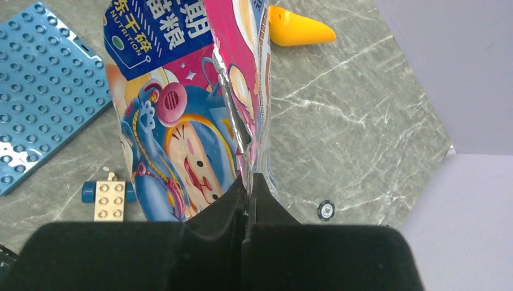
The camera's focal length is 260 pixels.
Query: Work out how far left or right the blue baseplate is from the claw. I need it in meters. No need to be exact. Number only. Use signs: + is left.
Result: +0.24
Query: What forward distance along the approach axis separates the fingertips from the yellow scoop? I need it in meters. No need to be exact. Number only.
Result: 0.31
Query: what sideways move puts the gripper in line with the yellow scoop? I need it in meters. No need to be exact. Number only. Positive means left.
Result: -0.06
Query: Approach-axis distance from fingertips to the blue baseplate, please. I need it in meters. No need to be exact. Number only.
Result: 0.16
